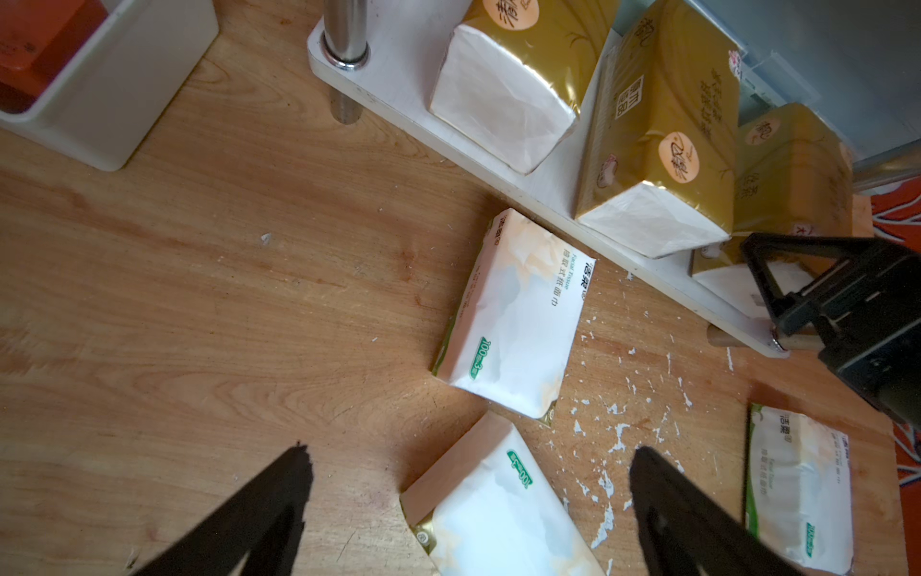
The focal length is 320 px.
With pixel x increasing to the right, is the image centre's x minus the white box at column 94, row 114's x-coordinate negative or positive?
positive
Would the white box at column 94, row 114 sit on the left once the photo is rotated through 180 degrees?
no
